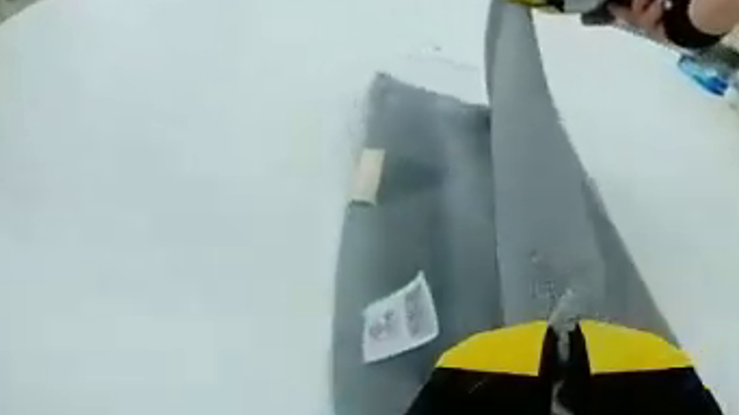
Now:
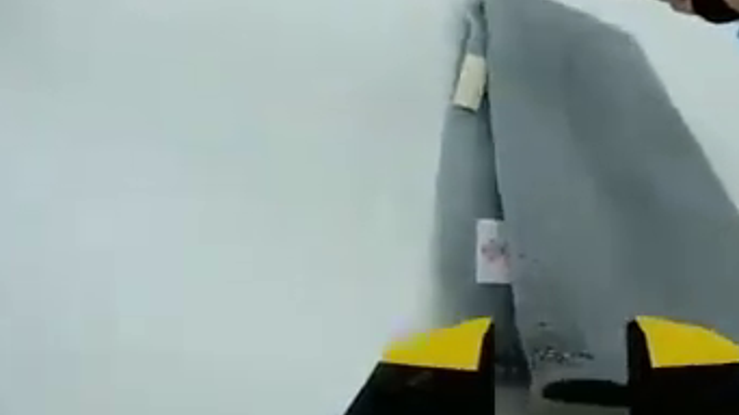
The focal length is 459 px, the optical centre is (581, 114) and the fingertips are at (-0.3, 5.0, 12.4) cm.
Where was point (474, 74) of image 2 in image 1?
[369, 166]
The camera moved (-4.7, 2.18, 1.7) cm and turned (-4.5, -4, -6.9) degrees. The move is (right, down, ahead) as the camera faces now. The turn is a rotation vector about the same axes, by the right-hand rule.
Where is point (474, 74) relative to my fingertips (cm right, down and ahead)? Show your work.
Match in image 1: (369, 166)
Lens distortion: too large to triangulate
Estimated depth ≈ 28.3 cm
Right of the camera = (x − centre x) × depth ÷ focal length = (474 − 581) × 28.3 ÷ 459 = -6.6 cm
Down from the camera = (y − centre y) × depth ÷ focal length = (74 − 114) × 28.3 ÷ 459 = -2.5 cm
From the fingertips = (right, down, depth) − fingertips = (-6.6, -2.5, 28.3) − (-0.3, 5.0, 12.4) = (-6.3, -7.5, 15.9) cm
Between the fingers? no
